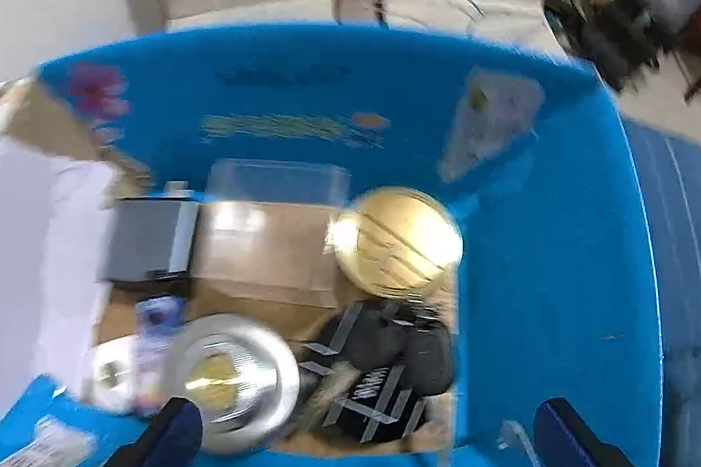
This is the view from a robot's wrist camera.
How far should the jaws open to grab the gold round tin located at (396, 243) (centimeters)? About 6.6cm
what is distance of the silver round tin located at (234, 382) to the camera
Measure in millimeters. About 172mm
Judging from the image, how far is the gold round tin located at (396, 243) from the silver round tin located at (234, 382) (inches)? About 4.3in
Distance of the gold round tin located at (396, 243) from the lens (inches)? About 8.4in
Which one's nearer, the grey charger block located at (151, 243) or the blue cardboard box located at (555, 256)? The blue cardboard box
